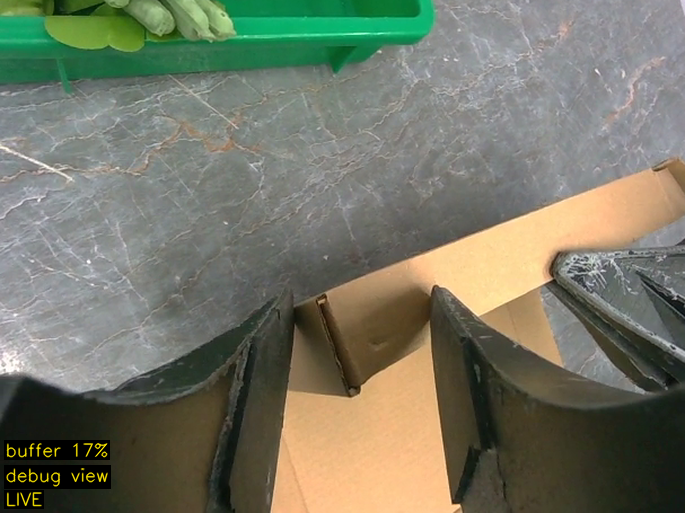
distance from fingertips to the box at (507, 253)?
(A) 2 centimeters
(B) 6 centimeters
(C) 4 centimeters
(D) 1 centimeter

(B) 6 centimeters

